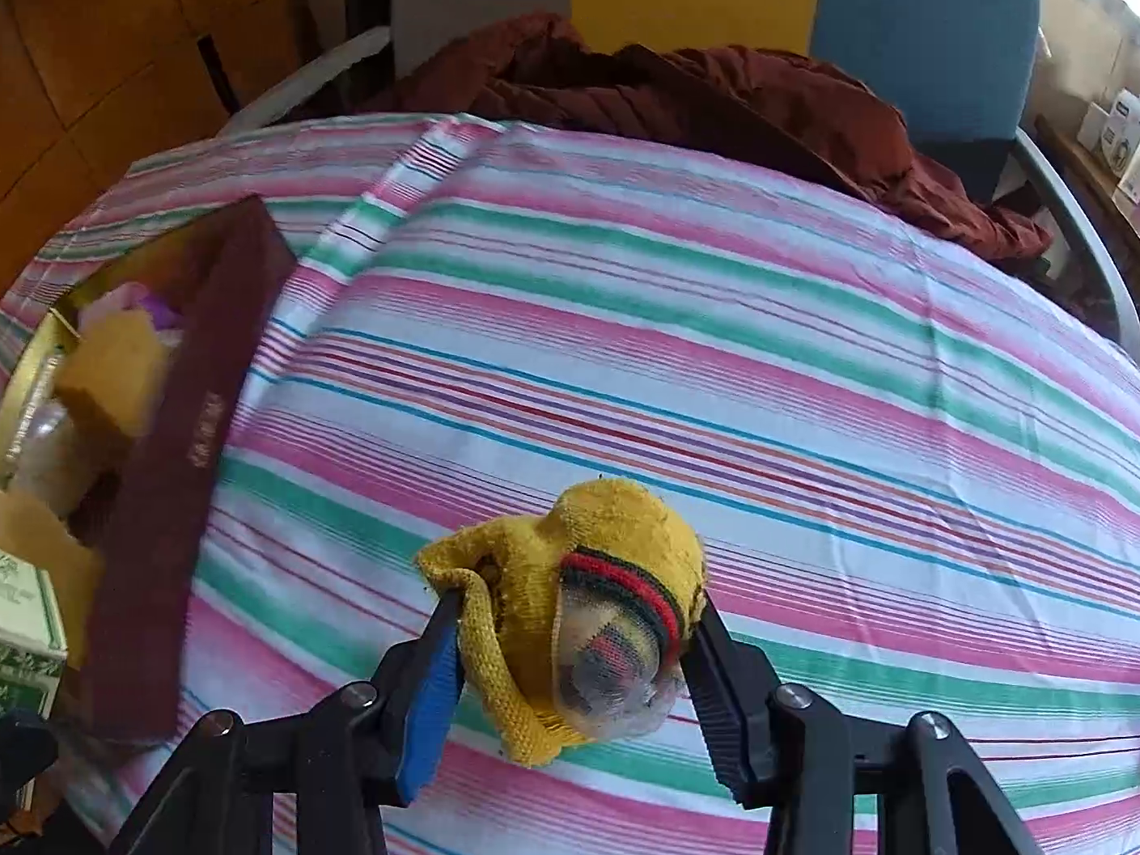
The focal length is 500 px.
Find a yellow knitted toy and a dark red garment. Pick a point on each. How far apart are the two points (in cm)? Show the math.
Yellow knitted toy: at (582, 601), depth ≈ 9.7 cm
Dark red garment: at (785, 112), depth ≈ 31.1 cm
Gap across the image ≈ 37.0 cm
Depth gap = 31.1 - 9.7 = 21.4 cm
Distance = sqrt(gap across the image^2 + depth gap^2) = sqrt(37.0^2 + 21.4^2) = 42.7 cm
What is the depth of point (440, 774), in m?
0.139
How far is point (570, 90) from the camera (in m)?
0.350
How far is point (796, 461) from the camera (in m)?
0.186
